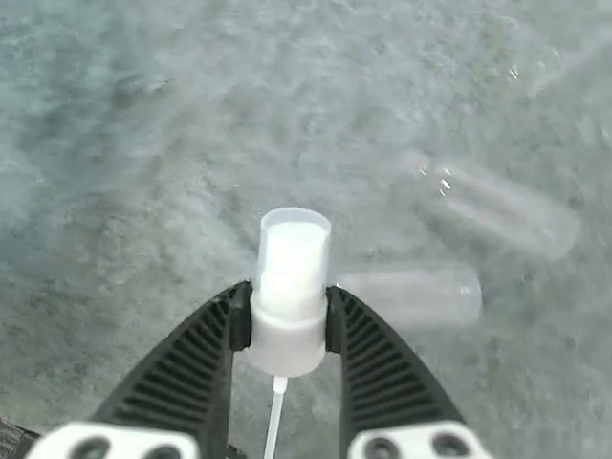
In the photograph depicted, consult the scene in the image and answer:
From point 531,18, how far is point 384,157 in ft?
0.437

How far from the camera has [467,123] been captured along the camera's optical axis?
0.929ft

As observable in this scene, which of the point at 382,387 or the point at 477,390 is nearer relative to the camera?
the point at 382,387

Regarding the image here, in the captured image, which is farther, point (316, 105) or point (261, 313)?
point (316, 105)

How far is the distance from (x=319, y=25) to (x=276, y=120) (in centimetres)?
6.7

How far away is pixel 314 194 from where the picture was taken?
28.0 cm

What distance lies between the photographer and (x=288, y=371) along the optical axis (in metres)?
0.125

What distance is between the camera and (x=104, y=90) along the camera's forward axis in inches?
10.82

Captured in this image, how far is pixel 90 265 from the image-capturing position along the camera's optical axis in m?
0.279

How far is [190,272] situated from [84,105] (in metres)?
0.125

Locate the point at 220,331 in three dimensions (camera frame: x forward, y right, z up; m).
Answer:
(0.111, -0.021, -0.026)

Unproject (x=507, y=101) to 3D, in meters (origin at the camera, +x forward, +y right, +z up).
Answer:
(0.282, 0.134, 0.082)

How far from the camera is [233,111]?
0.278 meters

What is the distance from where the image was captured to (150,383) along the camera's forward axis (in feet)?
0.291

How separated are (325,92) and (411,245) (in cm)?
11.4

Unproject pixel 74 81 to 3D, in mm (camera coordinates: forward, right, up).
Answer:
(275, -144, 93)

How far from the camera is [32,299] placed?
0.914 feet

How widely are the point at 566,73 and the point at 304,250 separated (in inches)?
10.36

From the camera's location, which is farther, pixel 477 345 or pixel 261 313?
pixel 477 345

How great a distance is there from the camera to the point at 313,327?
12.2 centimetres

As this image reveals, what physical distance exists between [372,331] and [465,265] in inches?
7.60
